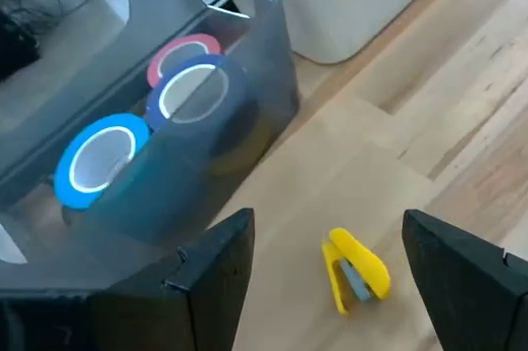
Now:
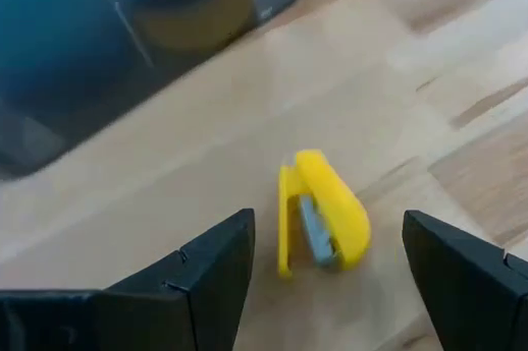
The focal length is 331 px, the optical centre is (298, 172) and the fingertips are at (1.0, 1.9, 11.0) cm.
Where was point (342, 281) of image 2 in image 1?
[381, 311]
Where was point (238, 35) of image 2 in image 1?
[266, 148]
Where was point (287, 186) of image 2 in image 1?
[330, 256]
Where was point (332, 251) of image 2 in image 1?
[368, 291]
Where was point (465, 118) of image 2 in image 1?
[436, 171]
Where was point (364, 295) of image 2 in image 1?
[397, 316]
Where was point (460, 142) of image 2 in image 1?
[436, 191]
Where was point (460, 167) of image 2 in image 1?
[440, 209]
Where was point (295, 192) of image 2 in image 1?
[335, 259]
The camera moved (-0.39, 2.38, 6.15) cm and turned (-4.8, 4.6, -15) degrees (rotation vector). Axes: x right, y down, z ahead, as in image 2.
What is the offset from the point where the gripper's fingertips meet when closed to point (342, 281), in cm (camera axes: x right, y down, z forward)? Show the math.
Match in image 1: (381, 311)
Lens distortion: small
With the camera's turn undone = (381, 311) rotated by (4.8, -4.6, 15) degrees = (318, 291)
Parallax in x = 318 - 342 = -24 px
Pixels from centre = 318 - 298 = 20 px
Depth = (focal length * move right - pixels from centre * move ahead) / parallax = (331 * (-0.39) - 20 * 6.15) / (-24) = (-129.09 - 123) / (-24) = -252.09 / (-24) = 10.5 cm
Right of the camera = (x - centre x) * depth / focal length = (342 - 298) * 10.5 / 331 = 1.4 cm
Down from the camera = (y - centre y) * depth / focal length = (281 - 172) * 10.5 / 331 = 3.5 cm
Offset = (right, down, depth) - fingertips = (1.4, 3.5, 10.5) - (1.0, 1.9, 11.0) = (0.4, 1.6, -0.5) cm
Is that point where the fingertips would close? maybe
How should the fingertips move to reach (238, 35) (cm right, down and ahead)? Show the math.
Match in image 1: (266, 148)
Lens distortion: small
With the camera's turn undone = (266, 148) rotated by (4.8, -4.6, 15) degrees = (250, 109)
Parallax in y = 109 - 35 = 74 px
Pixels from centre = 109 - 172 = -63 px
Depth = (focal length * move down - pixels from centre * move ahead) / parallax = (331 * 2.38 - (-63) * 6.15) / 74 = (787.78 - (-387.45)) / 74 = 1175.23 / 74 = 15.9 cm
Right of the camera = (x - centre x) * depth / focal length = (238 - 298) * 15.9 / 331 = -2.9 cm
Down from the camera = (y - centre y) * depth / focal length = (35 - 172) * 15.9 / 331 = -6.6 cm
Offset = (right, down, depth) - fingertips = (-2.9, -6.6, 15.9) - (1.0, 1.9, 11.0) = (-3.9, -8.5, 4.9) cm
Is that point where the fingertips would close? no
